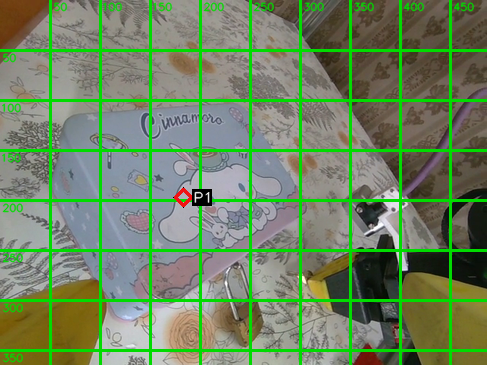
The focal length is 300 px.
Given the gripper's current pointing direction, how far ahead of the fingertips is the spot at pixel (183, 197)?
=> 105 mm.
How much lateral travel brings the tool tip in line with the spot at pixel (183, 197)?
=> Left 44 mm.
